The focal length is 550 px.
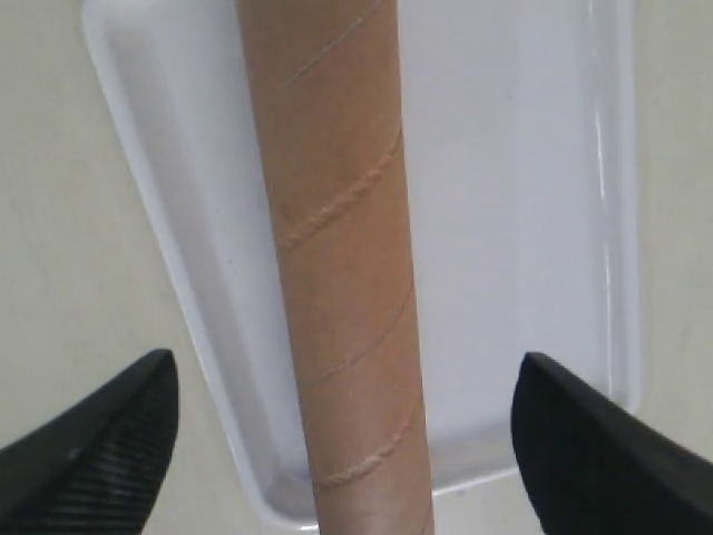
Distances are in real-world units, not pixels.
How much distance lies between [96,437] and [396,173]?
0.381 ft

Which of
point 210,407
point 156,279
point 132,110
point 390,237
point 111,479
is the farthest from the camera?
point 210,407

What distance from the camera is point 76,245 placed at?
21.4cm

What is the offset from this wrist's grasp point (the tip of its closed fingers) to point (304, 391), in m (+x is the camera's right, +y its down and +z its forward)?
(-0.018, 0.022, 0.080)

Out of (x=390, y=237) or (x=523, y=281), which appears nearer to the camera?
(x=390, y=237)

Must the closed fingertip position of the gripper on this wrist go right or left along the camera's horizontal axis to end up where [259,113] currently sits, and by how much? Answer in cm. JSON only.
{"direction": "left", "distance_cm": 2.9}

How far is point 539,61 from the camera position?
0.220 metres

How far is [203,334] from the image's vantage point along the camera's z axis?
23.4 cm

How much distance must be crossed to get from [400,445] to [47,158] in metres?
0.166

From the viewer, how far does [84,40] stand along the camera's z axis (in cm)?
19.3

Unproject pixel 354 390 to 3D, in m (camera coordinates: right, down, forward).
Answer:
(0.000, 0.050, 0.190)

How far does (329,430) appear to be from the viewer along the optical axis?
198 millimetres

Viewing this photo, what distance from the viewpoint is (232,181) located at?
21.6 cm

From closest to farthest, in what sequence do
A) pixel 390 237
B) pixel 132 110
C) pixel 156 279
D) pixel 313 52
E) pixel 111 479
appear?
pixel 111 479 → pixel 313 52 → pixel 390 237 → pixel 132 110 → pixel 156 279

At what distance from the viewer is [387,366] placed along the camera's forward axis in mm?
190

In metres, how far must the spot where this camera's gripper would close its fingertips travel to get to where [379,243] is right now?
0.063

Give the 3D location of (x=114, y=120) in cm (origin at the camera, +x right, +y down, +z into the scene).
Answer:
(-8.8, -4.5, 20.2)

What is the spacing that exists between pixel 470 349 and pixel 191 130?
15.6 cm

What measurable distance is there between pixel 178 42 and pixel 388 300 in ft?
0.387

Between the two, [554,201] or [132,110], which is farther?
[554,201]

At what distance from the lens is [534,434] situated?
0.367 ft

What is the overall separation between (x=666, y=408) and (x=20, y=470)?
30.4 cm

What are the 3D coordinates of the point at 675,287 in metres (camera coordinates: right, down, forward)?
(0.154, 0.020, 0.266)

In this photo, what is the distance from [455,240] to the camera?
239 millimetres

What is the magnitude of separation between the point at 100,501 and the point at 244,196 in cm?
14.6

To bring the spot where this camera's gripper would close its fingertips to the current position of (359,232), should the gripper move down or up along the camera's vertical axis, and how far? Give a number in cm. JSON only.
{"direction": "up", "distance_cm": 3.6}

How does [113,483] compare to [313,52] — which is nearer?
[113,483]
